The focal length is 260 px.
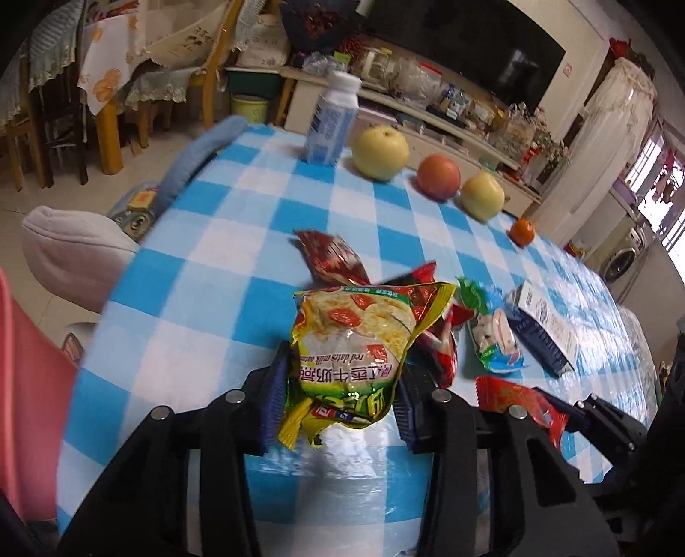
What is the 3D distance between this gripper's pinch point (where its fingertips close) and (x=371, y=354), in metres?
0.040

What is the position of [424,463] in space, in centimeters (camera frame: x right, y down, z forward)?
(5.9, 12.6, 14.1)

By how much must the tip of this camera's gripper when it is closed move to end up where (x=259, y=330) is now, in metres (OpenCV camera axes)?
(-0.054, 0.000, 0.041)

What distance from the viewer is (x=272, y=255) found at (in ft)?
0.710

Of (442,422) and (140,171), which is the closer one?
(442,422)

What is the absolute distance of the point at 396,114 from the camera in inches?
45.77

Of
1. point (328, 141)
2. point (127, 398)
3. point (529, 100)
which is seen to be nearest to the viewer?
point (127, 398)

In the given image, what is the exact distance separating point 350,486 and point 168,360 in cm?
13.7

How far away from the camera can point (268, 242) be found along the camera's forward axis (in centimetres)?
22.4

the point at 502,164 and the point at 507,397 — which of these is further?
the point at 502,164

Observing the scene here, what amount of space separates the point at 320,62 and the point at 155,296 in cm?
126.7

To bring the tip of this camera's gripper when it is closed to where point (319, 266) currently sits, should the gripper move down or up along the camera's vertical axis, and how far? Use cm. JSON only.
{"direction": "up", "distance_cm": 4.5}

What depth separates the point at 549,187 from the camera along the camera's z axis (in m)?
1.349

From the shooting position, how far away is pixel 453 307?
0.652ft

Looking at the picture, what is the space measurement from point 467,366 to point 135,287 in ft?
0.925

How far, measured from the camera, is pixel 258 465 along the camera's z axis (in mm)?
117

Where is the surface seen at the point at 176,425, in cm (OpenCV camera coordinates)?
(-5.1, 4.6, 6.2)

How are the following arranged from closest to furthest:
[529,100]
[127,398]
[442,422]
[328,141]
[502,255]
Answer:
[442,422] → [127,398] → [328,141] → [502,255] → [529,100]

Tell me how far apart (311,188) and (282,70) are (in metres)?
1.146

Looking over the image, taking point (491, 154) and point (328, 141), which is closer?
point (328, 141)

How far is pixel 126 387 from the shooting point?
0.113 metres

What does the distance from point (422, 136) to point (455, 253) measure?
118.1 centimetres

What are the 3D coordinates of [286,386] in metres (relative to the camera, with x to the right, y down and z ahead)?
(-0.021, 0.042, 0.097)

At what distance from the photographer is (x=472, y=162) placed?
49.31 inches

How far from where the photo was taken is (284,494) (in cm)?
10.9

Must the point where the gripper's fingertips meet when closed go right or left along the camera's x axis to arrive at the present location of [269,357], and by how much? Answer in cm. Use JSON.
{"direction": "left", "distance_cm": 4.5}

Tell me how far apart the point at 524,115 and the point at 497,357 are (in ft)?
5.744
